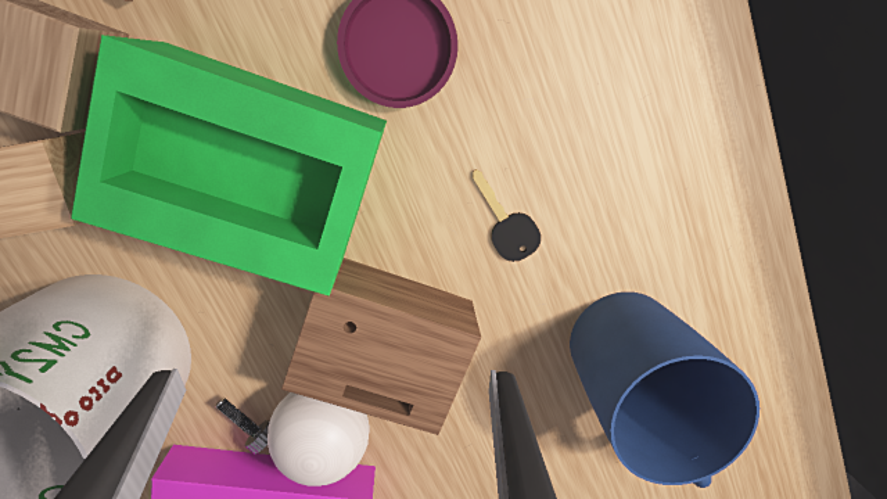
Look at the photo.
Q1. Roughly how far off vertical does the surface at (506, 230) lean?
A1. around 89 degrees

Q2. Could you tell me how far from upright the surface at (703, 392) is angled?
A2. around 2 degrees

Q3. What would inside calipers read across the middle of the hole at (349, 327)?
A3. around 0.7 cm

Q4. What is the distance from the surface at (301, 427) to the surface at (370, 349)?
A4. around 5.8 cm

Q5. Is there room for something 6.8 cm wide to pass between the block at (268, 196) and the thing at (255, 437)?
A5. yep

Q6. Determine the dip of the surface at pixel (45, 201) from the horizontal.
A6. around 0 degrees

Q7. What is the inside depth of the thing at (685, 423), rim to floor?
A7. around 8.0 cm

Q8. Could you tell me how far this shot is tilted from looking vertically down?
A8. around 18 degrees

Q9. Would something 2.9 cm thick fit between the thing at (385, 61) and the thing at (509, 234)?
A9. yep

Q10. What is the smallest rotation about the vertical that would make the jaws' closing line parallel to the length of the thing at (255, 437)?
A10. around 48 degrees

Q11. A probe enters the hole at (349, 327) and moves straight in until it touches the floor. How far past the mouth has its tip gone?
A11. around 0.7 cm

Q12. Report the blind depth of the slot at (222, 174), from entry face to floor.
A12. around 2.9 cm

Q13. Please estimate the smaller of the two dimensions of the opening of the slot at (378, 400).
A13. around 0.7 cm

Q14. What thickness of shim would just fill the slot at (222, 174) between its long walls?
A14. around 4.0 cm

